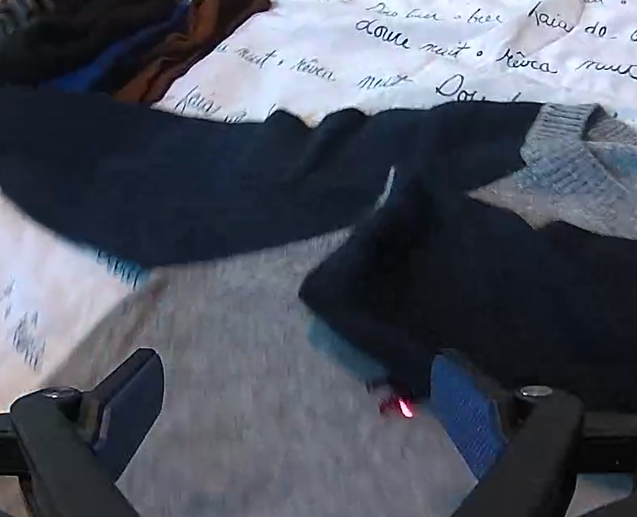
depth of the surface at [143, 294] About 11.2 inches.
Tell me whether the surface at [572, 284] is closer to the camera than the white script-printed bedspread at [589, 32]. (yes/no) Yes
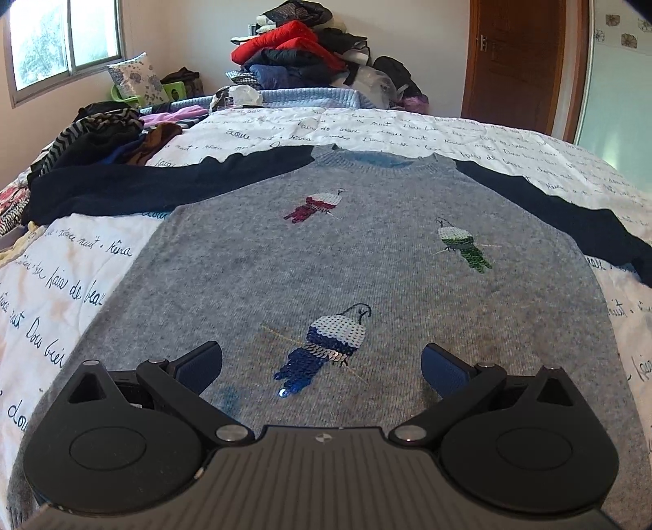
depth of the bed at [469, 135] About 21.2 inches.
Tell me whether the sweater at [346, 265] is closer to the camera than the surface at [328, 442]. (yes/no) No
